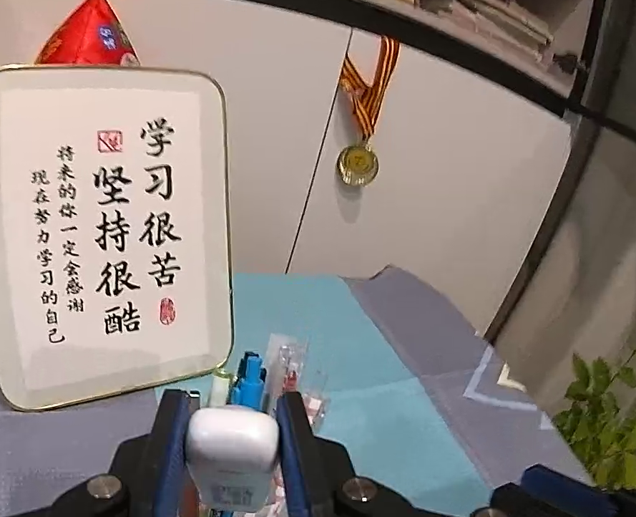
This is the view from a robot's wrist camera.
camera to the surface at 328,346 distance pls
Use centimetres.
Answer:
about 42.9 centimetres
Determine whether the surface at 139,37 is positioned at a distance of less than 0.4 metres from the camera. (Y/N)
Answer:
N
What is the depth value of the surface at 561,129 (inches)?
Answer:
about 30.1 inches
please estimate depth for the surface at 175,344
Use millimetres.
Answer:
about 321 millimetres
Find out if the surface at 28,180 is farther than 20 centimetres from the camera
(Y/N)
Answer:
Y
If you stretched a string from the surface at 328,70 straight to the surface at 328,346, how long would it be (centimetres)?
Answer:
about 38.7 centimetres
